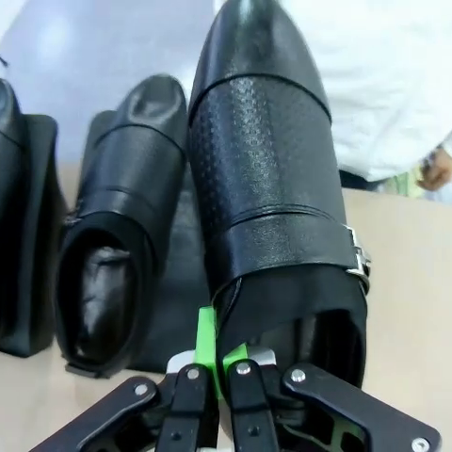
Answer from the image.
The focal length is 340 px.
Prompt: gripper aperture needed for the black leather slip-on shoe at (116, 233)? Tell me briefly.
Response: About 76 millimetres, judging by the image.

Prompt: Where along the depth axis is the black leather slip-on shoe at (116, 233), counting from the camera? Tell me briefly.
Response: Estimated at 219 millimetres.

